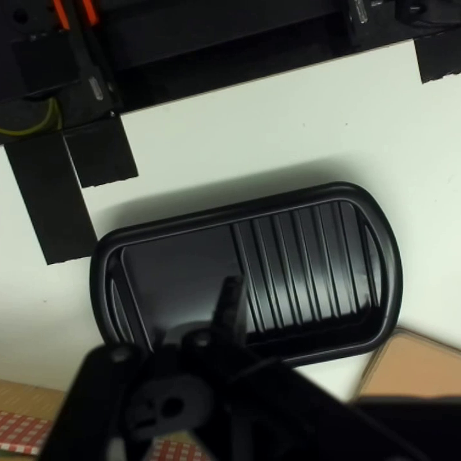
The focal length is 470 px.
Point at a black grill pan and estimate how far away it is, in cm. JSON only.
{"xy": [246, 262], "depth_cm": 40.7}
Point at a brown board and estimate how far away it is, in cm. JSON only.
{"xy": [441, 369], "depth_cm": 42.6}
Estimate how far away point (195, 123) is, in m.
0.38
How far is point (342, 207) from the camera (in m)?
0.39
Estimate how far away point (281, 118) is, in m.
0.38
